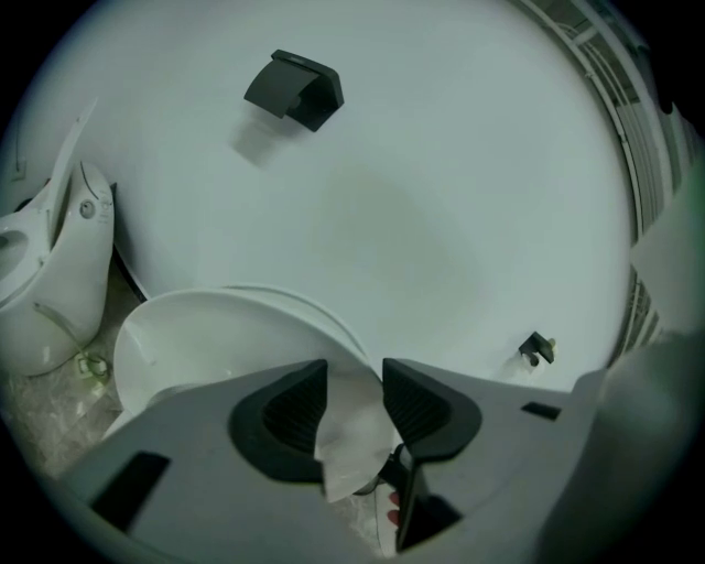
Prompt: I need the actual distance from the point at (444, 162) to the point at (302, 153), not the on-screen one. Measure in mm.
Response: Around 313 mm.

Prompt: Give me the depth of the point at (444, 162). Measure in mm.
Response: About 295 mm.

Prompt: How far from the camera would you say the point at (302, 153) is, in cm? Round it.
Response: Somewhere near 30 cm.

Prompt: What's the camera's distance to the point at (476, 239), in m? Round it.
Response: Depth: 0.35 m.

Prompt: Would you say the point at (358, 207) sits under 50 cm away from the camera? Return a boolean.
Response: True

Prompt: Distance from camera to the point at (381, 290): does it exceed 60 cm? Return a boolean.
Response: False

